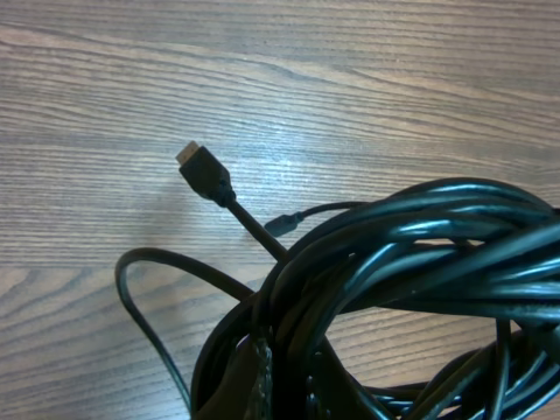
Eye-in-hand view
Operator: Guess how far the spot at pixel column 29, row 217 is from the lens.
a) 0.36 meters
b) 0.25 meters
Robot: b
Operator: What depth would a depth sensor at the camera report for the spot at pixel column 405, row 257?
a) 0.17 meters
b) 0.04 meters
c) 0.08 meters
d) 0.38 meters
Robot: c
Operator: Estimate the real-world distance between the spot at pixel column 117, row 398 and the spot at pixel column 29, row 217.
a) 0.04 meters
b) 0.13 meters
c) 0.06 meters
d) 0.09 meters
Robot: b
Operator: What's the range from the camera to the spot at pixel column 117, row 398?
a) 0.26 meters
b) 0.52 meters
c) 1.04 meters
Robot: a
Operator: What is the distance between the spot at pixel column 102, row 92 and the spot at pixel column 107, row 394, measured point to point?
a) 0.21 meters
b) 0.33 meters
Robot: a
Operator: Is the spot at pixel column 107, row 394 less than 0.35 meters from the camera?
a) Yes
b) No
Robot: a
Operator: Hey, which is nearer the camera, the spot at pixel column 459, row 208 or the spot at pixel column 102, row 92?
a) the spot at pixel column 102, row 92
b) the spot at pixel column 459, row 208
Robot: b
